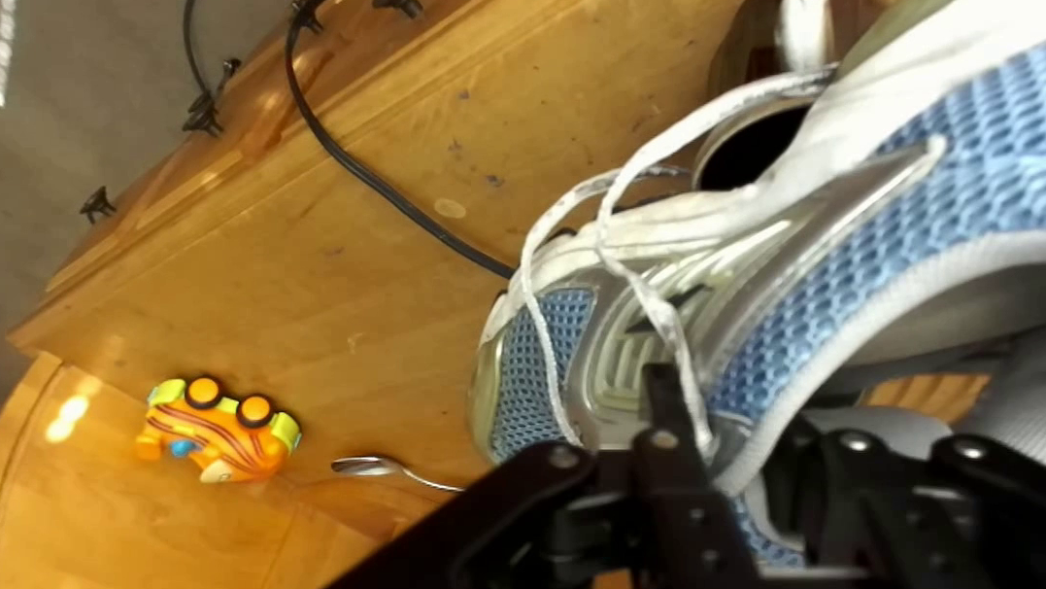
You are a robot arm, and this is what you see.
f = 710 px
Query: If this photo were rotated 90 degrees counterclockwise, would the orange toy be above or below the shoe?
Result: Below
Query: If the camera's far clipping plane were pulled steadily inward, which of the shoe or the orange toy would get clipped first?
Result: The orange toy
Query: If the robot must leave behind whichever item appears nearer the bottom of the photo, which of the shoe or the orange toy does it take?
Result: The shoe
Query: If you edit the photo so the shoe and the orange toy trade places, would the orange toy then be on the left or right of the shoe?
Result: Right
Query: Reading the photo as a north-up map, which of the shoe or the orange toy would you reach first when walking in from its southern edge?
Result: The orange toy
